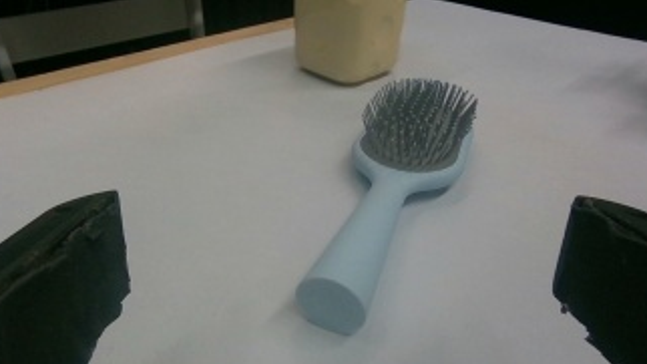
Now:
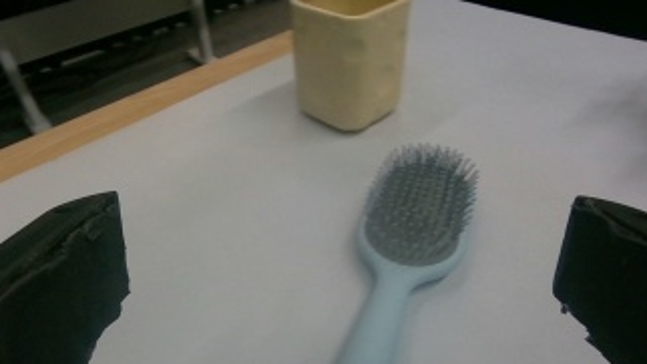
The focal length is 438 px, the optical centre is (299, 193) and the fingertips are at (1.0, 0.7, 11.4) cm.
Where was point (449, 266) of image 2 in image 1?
[447, 177]
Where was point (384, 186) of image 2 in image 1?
[382, 105]
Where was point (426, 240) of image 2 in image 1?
[425, 149]
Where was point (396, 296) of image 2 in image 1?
[391, 196]
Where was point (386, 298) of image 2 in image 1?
[380, 196]
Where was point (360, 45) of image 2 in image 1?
out of view
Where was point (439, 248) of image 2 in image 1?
[437, 157]
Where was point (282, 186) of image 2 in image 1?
[276, 120]
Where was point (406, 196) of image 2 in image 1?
[404, 113]
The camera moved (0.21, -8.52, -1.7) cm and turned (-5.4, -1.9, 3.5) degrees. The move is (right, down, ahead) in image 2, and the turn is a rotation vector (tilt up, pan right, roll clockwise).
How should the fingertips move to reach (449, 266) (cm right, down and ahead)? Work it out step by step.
In image 1: (447, 177)
Lens distortion: small
Corrected for the turn = (447, 177) rotated by (5.4, 1.9, -3.5) degrees = (462, 125)
Parallax in y = 125 - 266 = -141 px
Pixels from centre = 125 - 193 = -68 px
Depth = (focal length * move down - pixels from centre * move ahead) / parallax = (438 * (-8.52) - (-68) * (-1.7)) / (-141) = (-3731.76 - 115.6) / (-141) = -3847.36 / (-141) = 27.3 cm
Right of the camera = (x - centre x) * depth / focal length = (449 - 299) * 27.3 / 438 = 9.3 cm
Down from the camera = (y - centre y) * depth / focal length = (266 - 193) * 27.3 / 438 = 4.5 cm
Offset = (right, down, depth) - fingertips = (9.3, 4.5, 27.3) - (1.0, 0.7, 11.4) = (8.3, 3.8, 15.9) cm
Between the fingers? no
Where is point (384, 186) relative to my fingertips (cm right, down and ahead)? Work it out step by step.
In image 1: (382, 105)
Lens distortion: small
Corrected for the turn = (382, 105) rotated by (5.4, 1.9, -3.5) degrees = (392, 55)
Parallax in y = 55 - 186 = -131 px
Pixels from centre = 55 - 193 = -138 px
Depth = (focal length * move down - pixels from centre * move ahead) / parallax = (438 * (-8.52) - (-138) * (-1.7)) / (-131) = (-3731.76 - 234.6) / (-131) = -3966.36 / (-131) = 30.3 cm
Right of the camera = (x - centre x) * depth / focal length = (384 - 299) * 30.3 / 438 = 5.9 cm
Down from the camera = (y - centre y) * depth / focal length = (186 - 193) * 30.3 / 438 = -0.5 cm
Offset = (right, down, depth) - fingertips = (5.9, -0.5, 30.3) - (1.0, 0.7, 11.4) = (4.9, -1.2, 18.9) cm
Between the fingers? no
